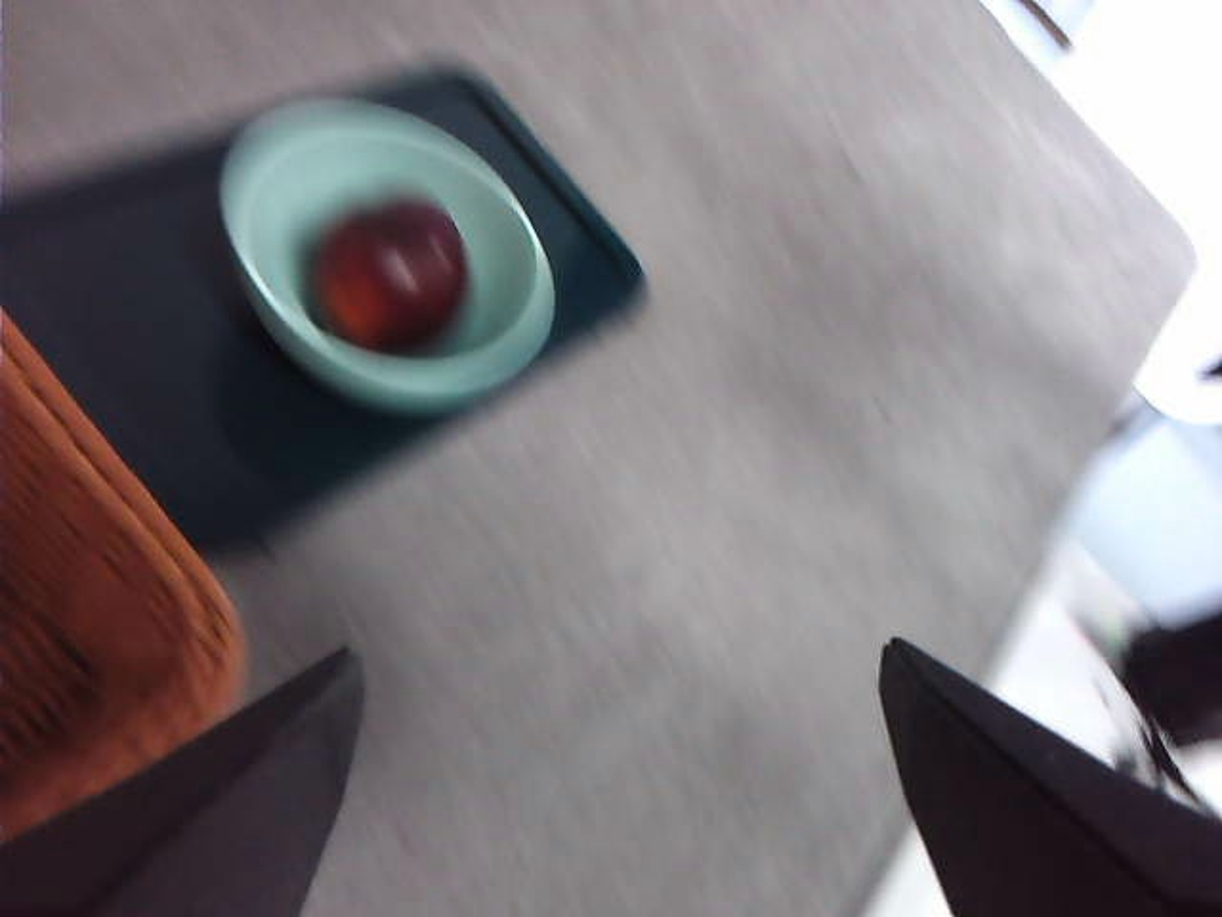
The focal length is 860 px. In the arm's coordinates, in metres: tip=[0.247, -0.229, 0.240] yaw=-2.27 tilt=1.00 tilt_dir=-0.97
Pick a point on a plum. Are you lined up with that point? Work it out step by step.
Plum: pixel (390, 277)
Where the gripper would land if lowered vertically: (380, 886)
Offset right in the picture ≈ -0.039 m
Offset up in the picture ≈ 0.206 m
Picture right, in the arm's axes = (cos(yaw), sin(yaw)) = (cos(-2.27), sin(-2.27)) = (-0.644, -0.765)
Picture up, in the arm's axes = (-sin(yaw), cos(yaw)) = (0.765, -0.644)
Move = offset right × picture right + offset up × picture up = -0.039 × (-0.644, -0.765) + 0.206 × (0.765, -0.644) = (0.183, -0.103) m
New position = tip + move = (0.247, -0.229) + (0.183, -0.103) = (0.430, -0.332) m
Distance to move = √(0.183² + (-0.103)²) = 0.210 m
Lined up (within 0.02 m)? 0.210 ≥ 0.02, so no
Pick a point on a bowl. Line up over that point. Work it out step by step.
Bowl: pixel (289, 182)
Where the gripper would land if lowered vertically: (380, 886)
Offset right in the picture ≈ -0.084 m
Offset up in the picture ≈ 0.244 m
Picture right, in the arm's axes = (cos(yaw), sin(yaw)) = (cos(-2.27), sin(-2.27)) = (-0.644, -0.765)
Picture up, in the arm's axes = (-sin(yaw), cos(yaw)) = (0.765, -0.644)
Move = offset right × picture right + offset up × picture up = -0.084 × (-0.644, -0.765) + 0.244 × (0.765, -0.644) = (0.241, -0.093) m
New position = tip + move = (0.247, -0.229) + (0.241, -0.093) = (0.488, -0.322) m
Distance to move = √(0.241² + (-0.093)²) = 0.258 m
Lined up before the move (within 0.02 m)? 0.258 ≥ 0.02, so no
